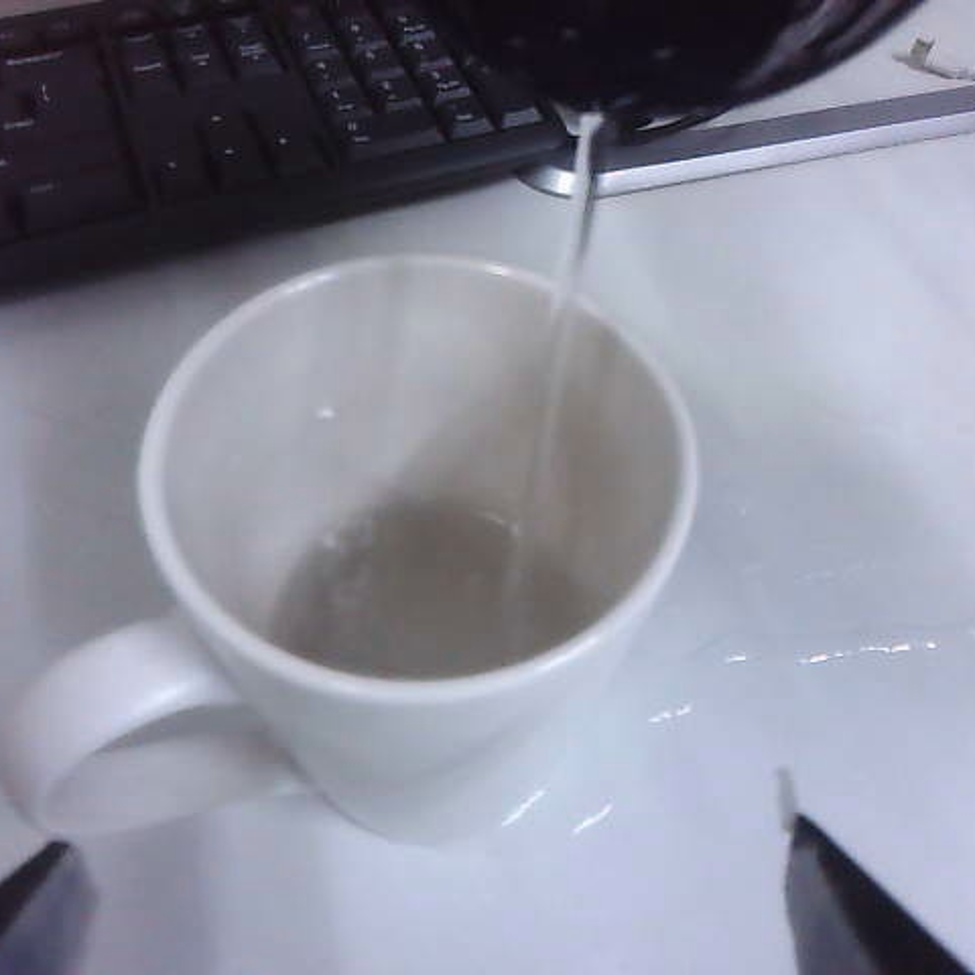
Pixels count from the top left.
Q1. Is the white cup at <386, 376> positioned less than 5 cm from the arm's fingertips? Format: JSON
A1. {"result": false}

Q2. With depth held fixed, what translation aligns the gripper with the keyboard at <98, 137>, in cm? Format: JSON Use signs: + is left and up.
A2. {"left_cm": 13.9, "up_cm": 3.1}

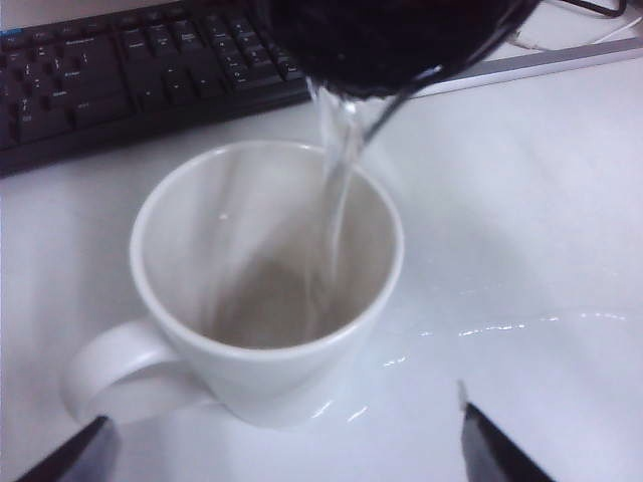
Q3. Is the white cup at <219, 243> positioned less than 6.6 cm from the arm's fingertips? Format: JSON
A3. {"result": false}

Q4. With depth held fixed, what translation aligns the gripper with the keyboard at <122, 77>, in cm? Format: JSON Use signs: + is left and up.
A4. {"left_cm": 14.0, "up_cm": 2.4}

